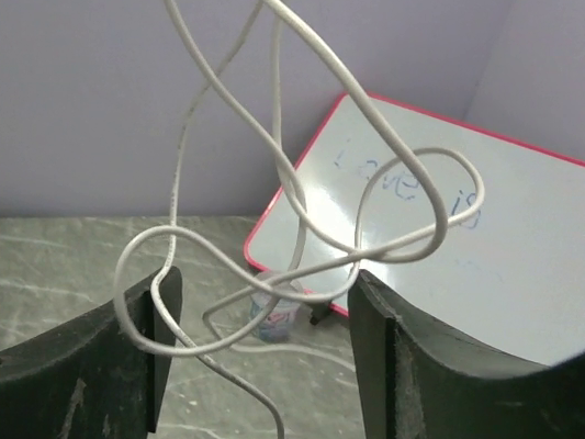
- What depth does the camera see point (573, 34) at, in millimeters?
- 635 millimeters
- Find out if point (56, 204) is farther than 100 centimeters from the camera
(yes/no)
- no
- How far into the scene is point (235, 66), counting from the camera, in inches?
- 24.3 inches
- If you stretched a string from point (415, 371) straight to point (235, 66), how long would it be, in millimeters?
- 596 millimeters
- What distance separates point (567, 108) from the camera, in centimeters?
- 64.5 centimeters
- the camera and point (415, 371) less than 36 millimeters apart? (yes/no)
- no
